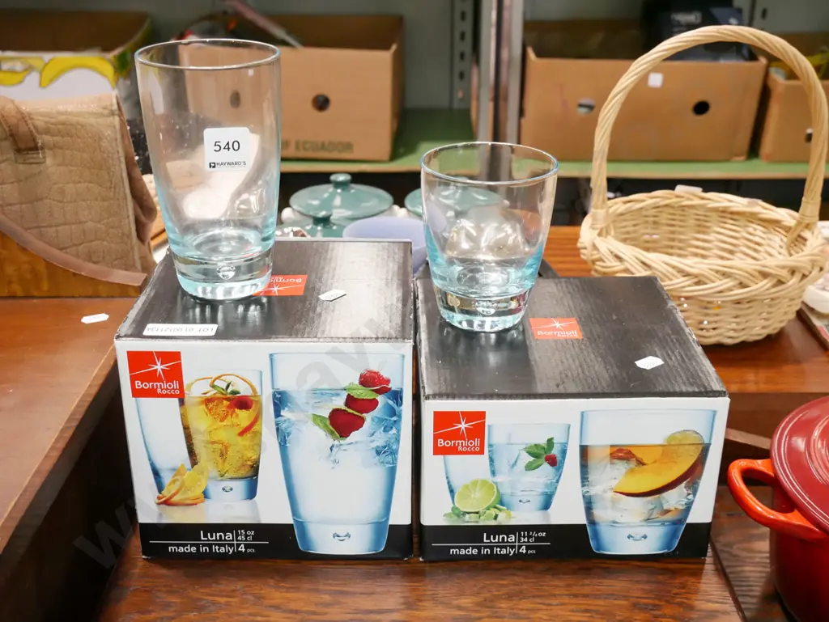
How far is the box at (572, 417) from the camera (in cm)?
65.7
